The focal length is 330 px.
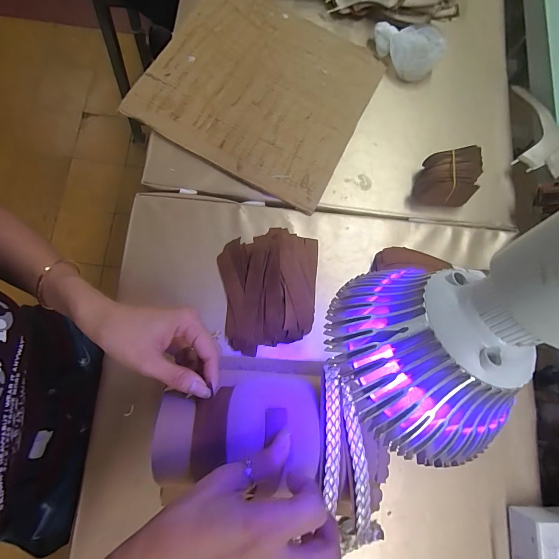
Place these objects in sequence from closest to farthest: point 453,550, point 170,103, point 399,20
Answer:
point 453,550 < point 170,103 < point 399,20

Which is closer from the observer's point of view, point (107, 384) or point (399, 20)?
point (107, 384)

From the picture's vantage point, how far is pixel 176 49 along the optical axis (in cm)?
48.4

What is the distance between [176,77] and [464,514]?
26.18 inches

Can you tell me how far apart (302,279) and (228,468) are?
0.233 metres

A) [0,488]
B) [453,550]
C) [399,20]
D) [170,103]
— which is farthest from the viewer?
[399,20]

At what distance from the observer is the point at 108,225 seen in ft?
3.617

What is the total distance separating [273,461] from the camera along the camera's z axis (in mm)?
240

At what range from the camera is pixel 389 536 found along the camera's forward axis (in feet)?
1.172

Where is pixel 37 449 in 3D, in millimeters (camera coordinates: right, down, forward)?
(-274, 192, 352)

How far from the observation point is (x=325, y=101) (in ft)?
1.589

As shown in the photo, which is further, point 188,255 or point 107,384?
point 188,255

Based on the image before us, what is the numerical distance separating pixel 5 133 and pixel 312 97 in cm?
149.9

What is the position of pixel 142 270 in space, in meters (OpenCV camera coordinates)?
(-0.180, -0.011, 0.421)

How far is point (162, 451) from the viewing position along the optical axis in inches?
10.33

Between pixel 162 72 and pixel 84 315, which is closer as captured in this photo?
pixel 84 315

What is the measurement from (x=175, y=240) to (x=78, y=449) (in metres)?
0.292

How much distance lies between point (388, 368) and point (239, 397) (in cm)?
19.8

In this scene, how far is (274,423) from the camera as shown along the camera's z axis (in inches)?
10.75

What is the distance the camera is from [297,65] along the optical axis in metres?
0.496

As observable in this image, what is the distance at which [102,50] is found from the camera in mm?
1232

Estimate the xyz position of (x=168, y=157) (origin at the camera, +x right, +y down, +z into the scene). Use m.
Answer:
(-0.154, -0.168, 0.449)

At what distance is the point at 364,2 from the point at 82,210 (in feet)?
3.350
